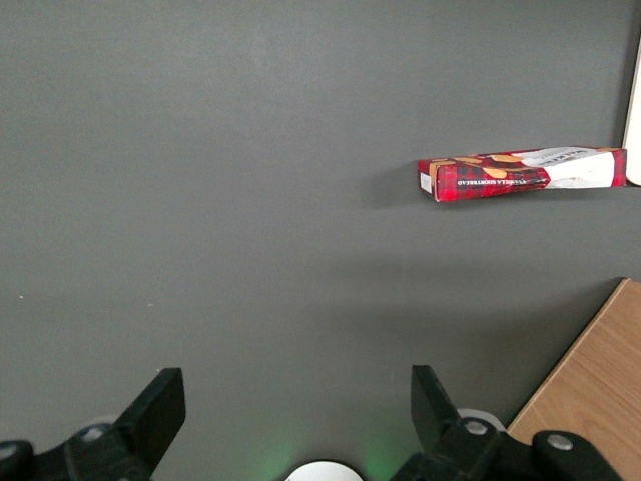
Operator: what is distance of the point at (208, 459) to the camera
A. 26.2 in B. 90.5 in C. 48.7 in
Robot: A
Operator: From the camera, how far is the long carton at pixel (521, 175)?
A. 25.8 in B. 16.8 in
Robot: B
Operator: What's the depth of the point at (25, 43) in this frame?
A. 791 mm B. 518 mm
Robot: B
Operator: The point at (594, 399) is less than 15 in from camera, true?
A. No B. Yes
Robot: A
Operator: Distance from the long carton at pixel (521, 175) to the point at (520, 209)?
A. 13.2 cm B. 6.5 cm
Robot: A
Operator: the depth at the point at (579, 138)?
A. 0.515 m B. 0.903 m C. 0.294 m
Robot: A
